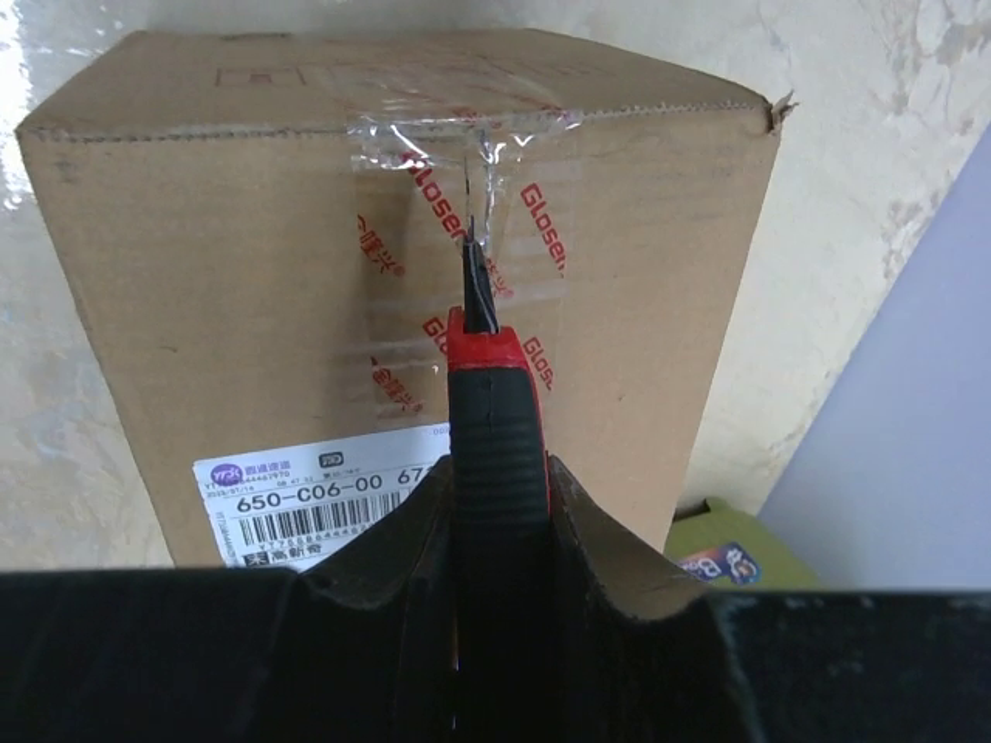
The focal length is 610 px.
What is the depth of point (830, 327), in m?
0.533
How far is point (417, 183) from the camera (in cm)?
14.2
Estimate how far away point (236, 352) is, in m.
0.151
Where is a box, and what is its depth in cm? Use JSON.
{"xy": [256, 205], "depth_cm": 13.3}
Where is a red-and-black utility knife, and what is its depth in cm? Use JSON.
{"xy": [500, 522], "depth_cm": 9.9}
